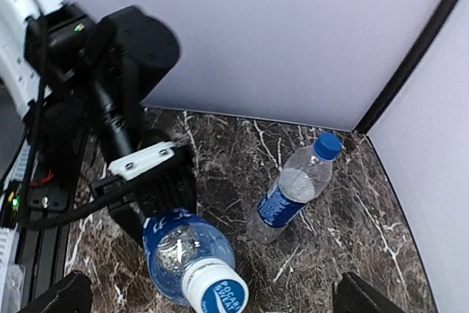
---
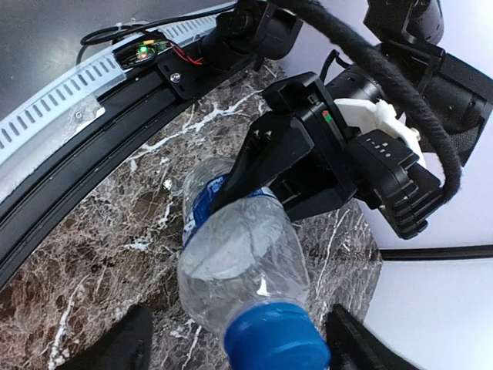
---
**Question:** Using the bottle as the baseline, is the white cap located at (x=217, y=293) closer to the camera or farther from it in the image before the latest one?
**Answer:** closer

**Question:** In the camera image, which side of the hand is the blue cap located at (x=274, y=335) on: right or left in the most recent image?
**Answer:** right

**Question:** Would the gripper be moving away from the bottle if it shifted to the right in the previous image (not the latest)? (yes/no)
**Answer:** no

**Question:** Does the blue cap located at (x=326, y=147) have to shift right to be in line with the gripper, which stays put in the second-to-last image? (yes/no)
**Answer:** no

